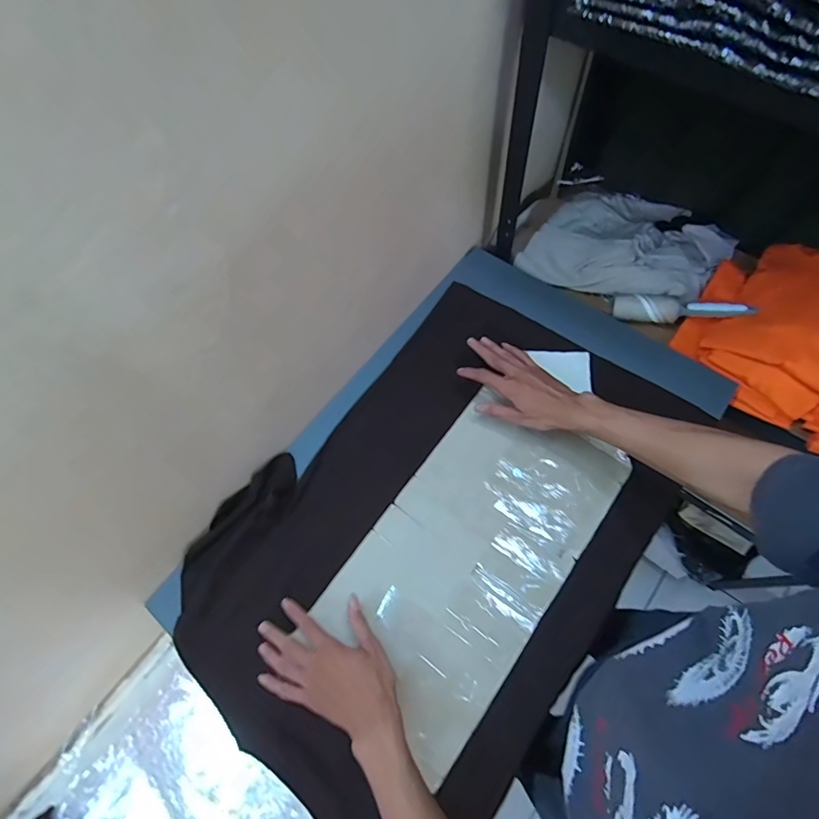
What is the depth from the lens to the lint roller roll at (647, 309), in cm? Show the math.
Edges: (611, 308), (683, 310)
Physical span across the view: about 12.8 cm
Apparent span = sqrt((683 - 611)^2 + (310 - 308)^2) = 72 px
Focal length: about 450 px
Depth = focal length * physical span / apparent span = 450 * 12.8 / 72 = 80.0 cm
